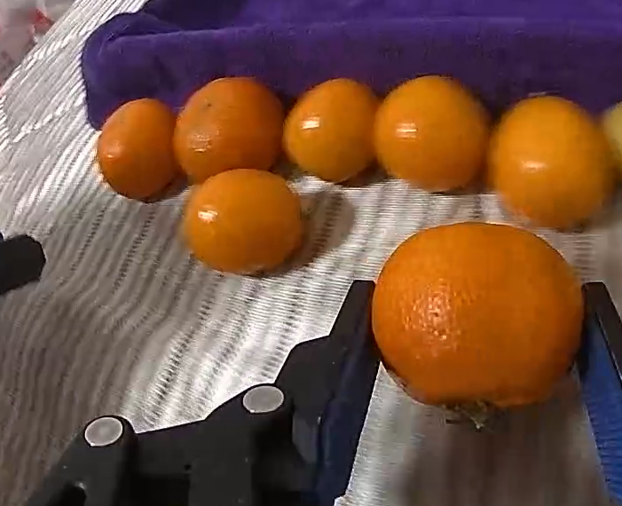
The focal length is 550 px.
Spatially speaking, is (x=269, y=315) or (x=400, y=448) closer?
(x=400, y=448)

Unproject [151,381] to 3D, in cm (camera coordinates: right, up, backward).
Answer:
(-5.3, -4.2, -16.9)

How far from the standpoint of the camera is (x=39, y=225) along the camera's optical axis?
0.805ft

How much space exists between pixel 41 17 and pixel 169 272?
0.564 meters

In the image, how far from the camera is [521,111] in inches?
5.38

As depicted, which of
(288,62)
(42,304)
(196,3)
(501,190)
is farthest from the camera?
(196,3)

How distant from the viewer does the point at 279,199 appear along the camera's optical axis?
0.162 metres

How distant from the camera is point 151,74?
22.9 centimetres

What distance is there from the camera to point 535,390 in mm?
95

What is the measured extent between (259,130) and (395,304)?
0.320 ft

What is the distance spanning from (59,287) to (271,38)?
0.132 meters

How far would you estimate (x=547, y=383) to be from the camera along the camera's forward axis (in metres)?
0.096

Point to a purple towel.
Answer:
(557, 15)

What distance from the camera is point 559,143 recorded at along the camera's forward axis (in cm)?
12.5

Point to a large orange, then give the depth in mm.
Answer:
(477, 317), 94 mm

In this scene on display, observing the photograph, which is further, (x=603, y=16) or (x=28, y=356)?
(x=28, y=356)

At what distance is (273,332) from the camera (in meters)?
0.161

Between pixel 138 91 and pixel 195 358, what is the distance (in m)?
0.134

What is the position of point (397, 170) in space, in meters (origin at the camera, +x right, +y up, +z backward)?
(0.025, 0.024, -0.157)
